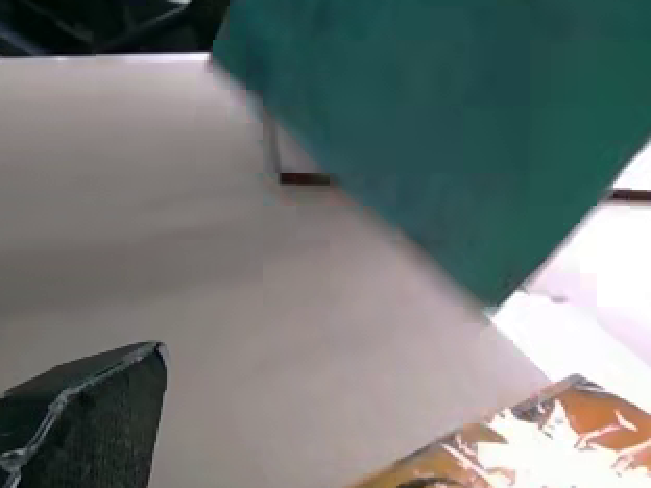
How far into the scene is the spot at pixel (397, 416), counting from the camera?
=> Its depth is about 34.8 cm.
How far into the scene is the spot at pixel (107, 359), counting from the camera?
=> Its depth is about 9.3 cm.
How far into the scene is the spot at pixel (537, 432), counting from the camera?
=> Its depth is about 33.3 cm.
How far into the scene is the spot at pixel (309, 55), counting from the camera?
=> Its depth is about 33.3 cm.
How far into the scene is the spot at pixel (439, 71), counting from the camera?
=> Its depth is about 30.4 cm.
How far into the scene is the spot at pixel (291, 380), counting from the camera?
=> Its depth is about 36.2 cm.
